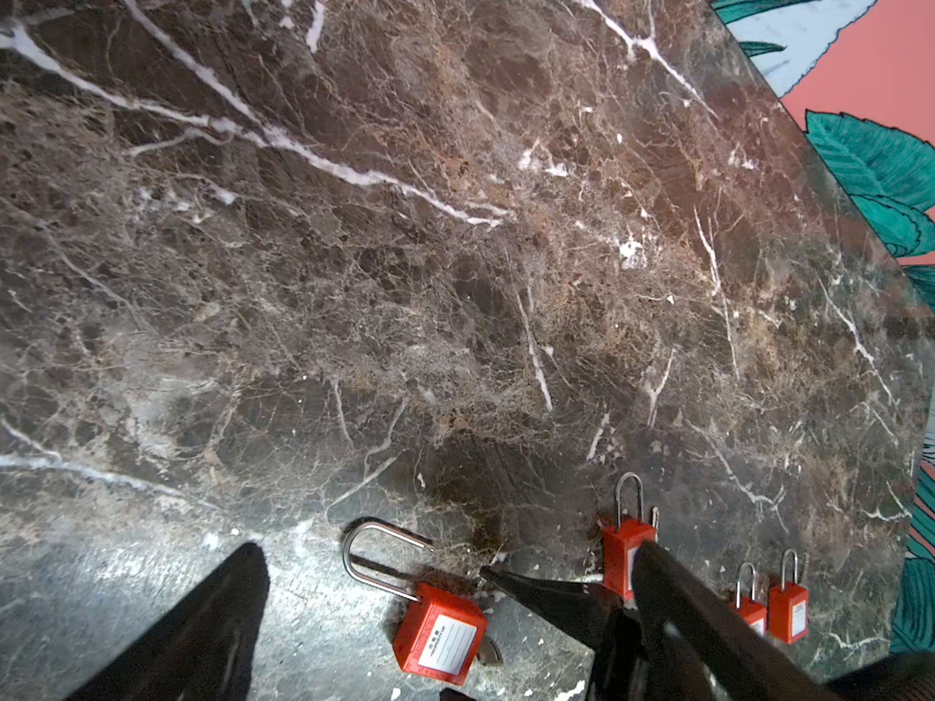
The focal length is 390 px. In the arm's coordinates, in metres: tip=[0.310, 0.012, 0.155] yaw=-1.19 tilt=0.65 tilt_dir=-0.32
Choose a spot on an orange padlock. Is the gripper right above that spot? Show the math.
Orange padlock: at (443, 626)
Spot straight below the gripper: (328, 439)
Offset right in the picture ≈ 0.063 m
Offset up in the picture ≈ -0.107 m
Picture right, in the arm's axes = (cos(yaw), sin(yaw)) = (cos(-1.19), sin(-1.19)) = (0.372, -0.928)
Picture up, in the arm's axes = (-sin(yaw), cos(yaw)) = (0.928, 0.372)
Move = offset right × picture right + offset up × picture up = 0.063 × (0.372, -0.928) + (-0.107) × (0.928, 0.372) = (-0.076, -0.098) m
Goal = tip + move = (0.310, 0.012) + (-0.076, -0.098) = (0.234, -0.086) m
Distance to move = √((-0.076)² + (-0.098)²) = 0.124 m
Lined up (within 0.02 m)? 0.124 ≥ 0.02, so no
